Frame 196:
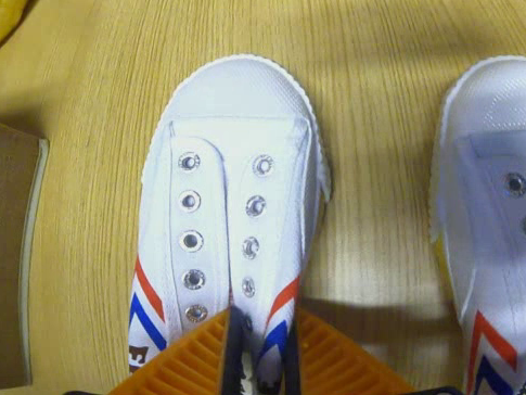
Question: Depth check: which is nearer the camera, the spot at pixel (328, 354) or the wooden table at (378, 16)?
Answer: the spot at pixel (328, 354)

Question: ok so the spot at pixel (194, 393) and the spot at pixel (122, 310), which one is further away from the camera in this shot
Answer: the spot at pixel (122, 310)

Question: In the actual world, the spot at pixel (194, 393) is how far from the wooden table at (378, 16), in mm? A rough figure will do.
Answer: 223 millimeters

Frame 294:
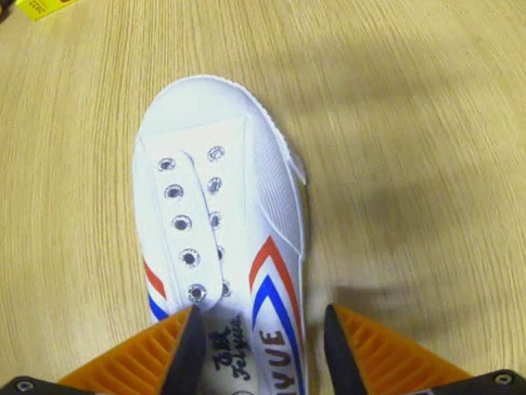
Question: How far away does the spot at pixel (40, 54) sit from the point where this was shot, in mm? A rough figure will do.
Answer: 286 millimeters

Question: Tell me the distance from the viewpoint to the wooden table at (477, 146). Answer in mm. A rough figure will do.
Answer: 186 millimeters

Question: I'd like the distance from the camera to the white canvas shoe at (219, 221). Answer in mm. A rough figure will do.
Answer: 161 millimeters

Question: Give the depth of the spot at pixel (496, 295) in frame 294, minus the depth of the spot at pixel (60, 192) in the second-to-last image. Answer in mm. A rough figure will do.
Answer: -77 millimeters

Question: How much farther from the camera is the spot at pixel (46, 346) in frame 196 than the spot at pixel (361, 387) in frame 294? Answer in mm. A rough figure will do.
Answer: 131 millimeters

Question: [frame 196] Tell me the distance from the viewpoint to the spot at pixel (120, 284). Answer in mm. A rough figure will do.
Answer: 201 millimeters

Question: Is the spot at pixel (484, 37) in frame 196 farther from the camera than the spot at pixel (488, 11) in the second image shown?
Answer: nope

